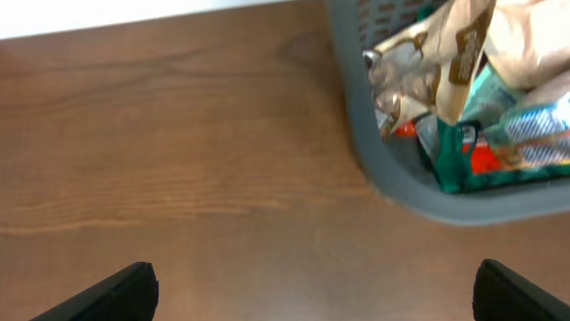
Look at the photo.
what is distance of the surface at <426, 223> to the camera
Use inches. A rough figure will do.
18 inches
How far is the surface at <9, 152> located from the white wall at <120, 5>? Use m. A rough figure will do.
0.30 meters
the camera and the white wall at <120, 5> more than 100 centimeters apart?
no
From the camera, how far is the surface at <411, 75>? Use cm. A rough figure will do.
41 centimeters
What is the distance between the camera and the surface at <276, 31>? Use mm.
558 millimeters
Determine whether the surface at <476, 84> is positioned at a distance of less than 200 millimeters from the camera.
no
